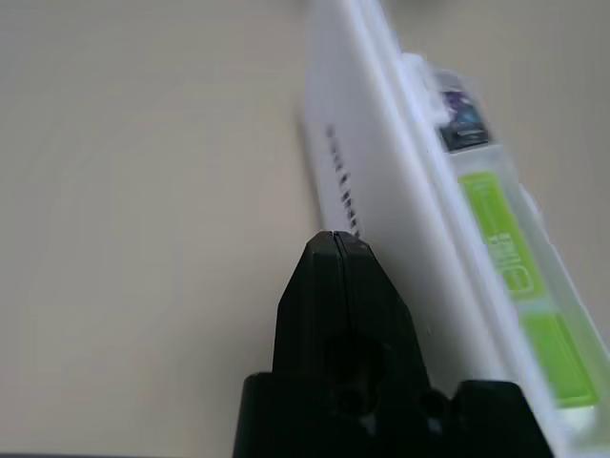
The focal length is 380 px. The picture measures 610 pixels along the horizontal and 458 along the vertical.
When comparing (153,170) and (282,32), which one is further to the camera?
(282,32)

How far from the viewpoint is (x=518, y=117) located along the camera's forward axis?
0.690ft

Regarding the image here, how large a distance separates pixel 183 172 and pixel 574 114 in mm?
218

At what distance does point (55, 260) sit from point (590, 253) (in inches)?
10.23

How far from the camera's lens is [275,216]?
0.191m

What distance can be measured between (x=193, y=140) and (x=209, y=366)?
13.0 cm

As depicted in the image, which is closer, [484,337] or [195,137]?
[484,337]

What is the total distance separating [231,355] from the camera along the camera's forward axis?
6.38 inches

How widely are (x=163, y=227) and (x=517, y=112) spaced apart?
0.205m

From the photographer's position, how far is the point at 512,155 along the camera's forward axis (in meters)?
0.201

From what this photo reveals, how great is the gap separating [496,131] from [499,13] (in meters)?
0.100

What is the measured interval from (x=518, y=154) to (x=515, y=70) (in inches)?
2.48

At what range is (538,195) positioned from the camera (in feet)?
0.616

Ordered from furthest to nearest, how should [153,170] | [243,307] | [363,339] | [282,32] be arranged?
[282,32] → [153,170] → [243,307] → [363,339]

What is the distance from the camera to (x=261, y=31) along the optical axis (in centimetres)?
27.0

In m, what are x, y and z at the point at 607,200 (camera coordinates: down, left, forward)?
(-0.014, -0.146, 0.180)

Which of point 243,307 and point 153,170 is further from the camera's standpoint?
point 153,170

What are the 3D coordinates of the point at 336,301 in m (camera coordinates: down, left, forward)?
(0.015, -0.007, 0.081)

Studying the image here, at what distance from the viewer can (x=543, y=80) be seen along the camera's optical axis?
0.715 ft

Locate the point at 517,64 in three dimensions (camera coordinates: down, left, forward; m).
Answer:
(-0.101, -0.129, 0.227)

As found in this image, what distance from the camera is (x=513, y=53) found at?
0.232m

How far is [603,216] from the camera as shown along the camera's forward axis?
0.177 metres

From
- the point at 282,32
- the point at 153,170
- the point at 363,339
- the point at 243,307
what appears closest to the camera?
the point at 363,339
